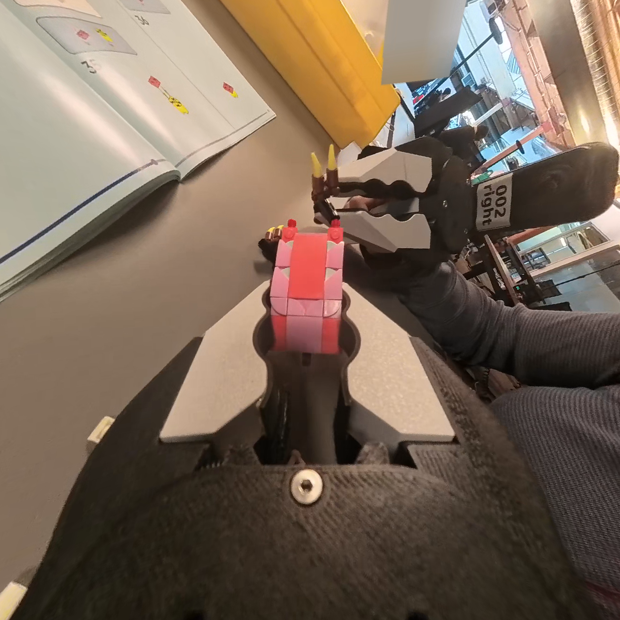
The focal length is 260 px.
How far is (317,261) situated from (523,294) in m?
2.858

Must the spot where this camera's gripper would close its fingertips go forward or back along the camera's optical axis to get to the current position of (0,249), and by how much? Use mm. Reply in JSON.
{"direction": "back", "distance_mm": 64}

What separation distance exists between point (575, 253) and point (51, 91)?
6.629 metres

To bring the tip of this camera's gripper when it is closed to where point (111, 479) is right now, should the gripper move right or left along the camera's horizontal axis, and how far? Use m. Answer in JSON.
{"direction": "left", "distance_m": 0.042}

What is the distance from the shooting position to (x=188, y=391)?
0.073m

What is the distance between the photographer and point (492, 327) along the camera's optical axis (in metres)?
0.346

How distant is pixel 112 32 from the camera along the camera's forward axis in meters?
0.162

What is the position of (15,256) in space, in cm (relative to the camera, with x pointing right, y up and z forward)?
(-10.2, 1.8, 9.0)

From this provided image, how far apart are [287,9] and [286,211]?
10.29 inches

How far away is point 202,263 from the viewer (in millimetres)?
149

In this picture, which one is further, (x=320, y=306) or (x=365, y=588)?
(x=320, y=306)

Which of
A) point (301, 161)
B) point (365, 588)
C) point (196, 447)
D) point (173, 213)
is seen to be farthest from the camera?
point (301, 161)

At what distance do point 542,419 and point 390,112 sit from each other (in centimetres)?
40.5

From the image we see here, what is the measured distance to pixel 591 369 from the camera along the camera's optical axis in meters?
0.290

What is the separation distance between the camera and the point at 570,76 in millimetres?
4173

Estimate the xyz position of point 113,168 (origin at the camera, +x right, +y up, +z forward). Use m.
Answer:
(-0.085, 0.061, 0.112)

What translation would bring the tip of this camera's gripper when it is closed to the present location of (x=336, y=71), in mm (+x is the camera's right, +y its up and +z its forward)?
(34, 288, 179)

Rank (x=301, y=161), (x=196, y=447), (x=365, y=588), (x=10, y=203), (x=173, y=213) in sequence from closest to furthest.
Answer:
(x=365, y=588) < (x=196, y=447) < (x=10, y=203) < (x=173, y=213) < (x=301, y=161)

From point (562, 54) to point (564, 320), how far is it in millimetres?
6623

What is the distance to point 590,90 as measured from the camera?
4102 mm

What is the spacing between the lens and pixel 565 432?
0.236 meters

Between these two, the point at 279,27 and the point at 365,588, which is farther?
the point at 279,27

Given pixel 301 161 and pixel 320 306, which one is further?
pixel 301 161

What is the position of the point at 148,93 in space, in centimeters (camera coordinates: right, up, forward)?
(-10.0, 13.5, 16.2)

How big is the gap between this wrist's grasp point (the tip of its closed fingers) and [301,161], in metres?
0.210

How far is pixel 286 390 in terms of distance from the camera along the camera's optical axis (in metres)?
0.155

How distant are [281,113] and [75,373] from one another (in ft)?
1.101
